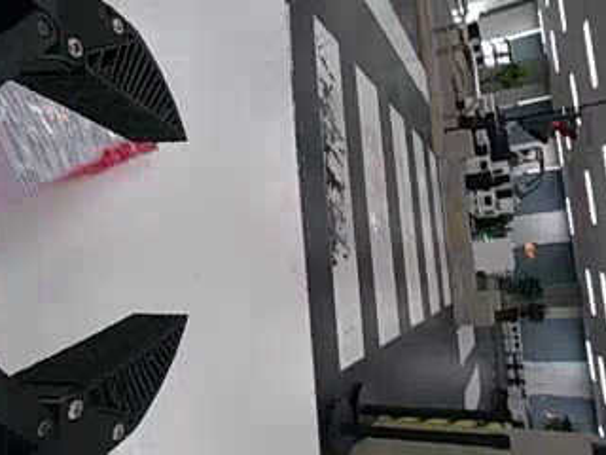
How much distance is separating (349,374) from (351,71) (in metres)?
2.25

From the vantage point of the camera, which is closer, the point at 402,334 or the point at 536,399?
the point at 402,334

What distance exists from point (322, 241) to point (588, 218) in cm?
998.8

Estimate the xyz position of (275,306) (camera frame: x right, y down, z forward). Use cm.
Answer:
(-3.5, 10.1, 53.3)

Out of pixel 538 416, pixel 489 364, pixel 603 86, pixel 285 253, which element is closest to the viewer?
pixel 285 253

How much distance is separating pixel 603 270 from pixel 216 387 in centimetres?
1088.5

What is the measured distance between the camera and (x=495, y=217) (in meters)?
9.31

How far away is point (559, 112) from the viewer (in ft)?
18.18

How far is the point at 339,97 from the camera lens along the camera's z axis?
9.598 feet

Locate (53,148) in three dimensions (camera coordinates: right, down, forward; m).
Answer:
(-0.183, -0.058, 0.311)

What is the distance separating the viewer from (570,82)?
31.104ft

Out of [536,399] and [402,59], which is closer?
[402,59]

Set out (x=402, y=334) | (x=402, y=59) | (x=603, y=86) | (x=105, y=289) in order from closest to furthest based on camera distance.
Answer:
1. (x=105, y=289)
2. (x=402, y=334)
3. (x=402, y=59)
4. (x=603, y=86)

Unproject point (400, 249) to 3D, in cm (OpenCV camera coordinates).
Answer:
(92.6, 20.7, 385.5)

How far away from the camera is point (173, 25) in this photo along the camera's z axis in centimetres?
43.3

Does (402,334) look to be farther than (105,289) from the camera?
Yes

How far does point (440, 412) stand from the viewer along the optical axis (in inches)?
93.07

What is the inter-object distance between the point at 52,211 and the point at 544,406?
15873 millimetres

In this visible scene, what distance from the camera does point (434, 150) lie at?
6188mm

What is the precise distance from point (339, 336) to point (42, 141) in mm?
2316

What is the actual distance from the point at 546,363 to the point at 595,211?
6549mm

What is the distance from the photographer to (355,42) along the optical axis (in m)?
3.37

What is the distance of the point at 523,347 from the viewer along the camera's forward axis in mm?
13308
